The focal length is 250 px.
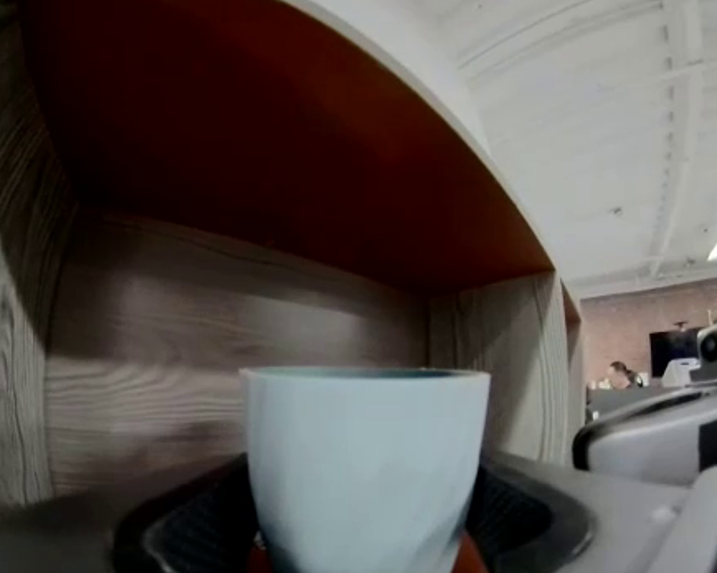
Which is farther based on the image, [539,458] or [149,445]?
[539,458]

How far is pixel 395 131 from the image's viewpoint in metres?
0.09

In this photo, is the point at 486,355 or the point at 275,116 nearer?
the point at 275,116

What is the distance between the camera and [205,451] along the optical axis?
109mm

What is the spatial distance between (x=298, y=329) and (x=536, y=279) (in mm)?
193

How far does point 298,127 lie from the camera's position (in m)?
0.08

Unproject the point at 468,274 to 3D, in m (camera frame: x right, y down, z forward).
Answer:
(0.092, -0.012, 0.203)

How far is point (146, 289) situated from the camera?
0.12m

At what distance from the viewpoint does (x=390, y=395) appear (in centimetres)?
4.4

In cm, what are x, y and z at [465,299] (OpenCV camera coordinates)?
(10.4, 1.1, 23.3)

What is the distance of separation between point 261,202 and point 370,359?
0.14 m

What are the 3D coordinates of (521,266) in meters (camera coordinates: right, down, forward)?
(0.125, -0.019, 0.177)

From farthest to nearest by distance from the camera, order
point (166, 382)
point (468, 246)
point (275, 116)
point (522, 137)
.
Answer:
point (522, 137) > point (468, 246) > point (166, 382) > point (275, 116)

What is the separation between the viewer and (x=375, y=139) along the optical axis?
0.291 feet

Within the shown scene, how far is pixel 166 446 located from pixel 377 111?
182 mm

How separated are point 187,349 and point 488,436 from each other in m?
0.24

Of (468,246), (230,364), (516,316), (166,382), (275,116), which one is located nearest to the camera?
(275,116)

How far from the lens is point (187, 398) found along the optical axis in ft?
0.37

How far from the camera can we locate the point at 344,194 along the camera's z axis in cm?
11.9

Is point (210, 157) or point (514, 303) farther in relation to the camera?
point (514, 303)

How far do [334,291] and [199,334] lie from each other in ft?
0.34

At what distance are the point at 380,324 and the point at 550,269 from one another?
15.0cm

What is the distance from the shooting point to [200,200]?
118mm
